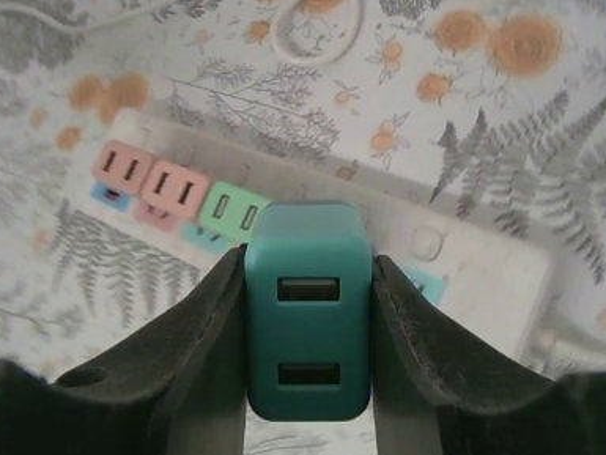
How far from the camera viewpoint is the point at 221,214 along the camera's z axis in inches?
12.33

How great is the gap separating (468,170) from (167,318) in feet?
0.90

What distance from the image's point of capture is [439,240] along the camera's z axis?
1.017 ft

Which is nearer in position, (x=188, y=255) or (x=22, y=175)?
(x=188, y=255)

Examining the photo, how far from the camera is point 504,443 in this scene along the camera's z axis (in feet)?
0.15

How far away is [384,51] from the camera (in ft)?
1.26

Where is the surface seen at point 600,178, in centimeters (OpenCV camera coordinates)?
(15.4, -2.5, 31.3)

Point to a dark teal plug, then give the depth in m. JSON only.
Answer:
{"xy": [307, 339], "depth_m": 0.121}

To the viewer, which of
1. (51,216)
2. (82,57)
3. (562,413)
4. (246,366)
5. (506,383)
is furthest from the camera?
(82,57)

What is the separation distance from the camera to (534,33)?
0.35 m

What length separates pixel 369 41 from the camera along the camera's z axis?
392 millimetres

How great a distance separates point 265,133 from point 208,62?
0.08 meters

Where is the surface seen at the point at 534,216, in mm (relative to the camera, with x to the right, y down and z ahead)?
(122, -6, 323)

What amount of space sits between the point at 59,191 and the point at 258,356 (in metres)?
0.40

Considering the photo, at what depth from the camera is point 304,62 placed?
39.3cm

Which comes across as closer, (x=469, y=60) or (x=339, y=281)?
(x=339, y=281)

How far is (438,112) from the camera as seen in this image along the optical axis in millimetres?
360

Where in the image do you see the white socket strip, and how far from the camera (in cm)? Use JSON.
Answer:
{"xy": [490, 260], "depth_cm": 29.7}

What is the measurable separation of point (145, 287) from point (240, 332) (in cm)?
33.0
